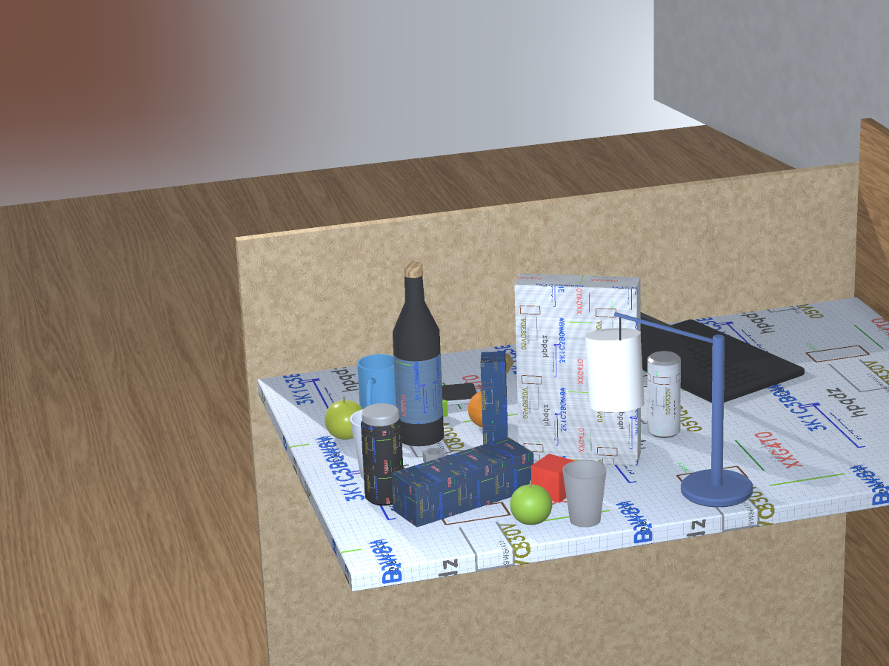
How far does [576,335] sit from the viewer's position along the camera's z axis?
3.381 metres

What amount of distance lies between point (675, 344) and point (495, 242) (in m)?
0.470

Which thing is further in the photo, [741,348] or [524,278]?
[741,348]

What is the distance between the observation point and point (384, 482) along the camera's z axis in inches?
131.05

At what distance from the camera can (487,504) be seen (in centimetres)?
333.9

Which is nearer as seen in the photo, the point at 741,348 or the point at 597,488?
the point at 597,488

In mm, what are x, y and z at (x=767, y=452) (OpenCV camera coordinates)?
(514, 190, 3475)

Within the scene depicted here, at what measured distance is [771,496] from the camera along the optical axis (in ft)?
10.933

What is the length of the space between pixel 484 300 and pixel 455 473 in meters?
0.694

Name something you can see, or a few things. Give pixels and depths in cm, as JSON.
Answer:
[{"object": "can", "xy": [664, 394], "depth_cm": 350.6}]

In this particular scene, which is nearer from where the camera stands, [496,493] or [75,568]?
[496,493]

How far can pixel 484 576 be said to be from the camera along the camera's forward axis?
4142mm

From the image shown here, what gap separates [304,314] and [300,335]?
0.039 metres

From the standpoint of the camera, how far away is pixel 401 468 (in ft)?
10.964

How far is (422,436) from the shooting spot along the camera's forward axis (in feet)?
11.606

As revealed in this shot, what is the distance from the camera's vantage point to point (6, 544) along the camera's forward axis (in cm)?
533.5

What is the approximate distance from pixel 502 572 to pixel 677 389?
0.779 meters

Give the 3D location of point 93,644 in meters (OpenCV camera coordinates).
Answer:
(-0.782, 0.696, 4.868)
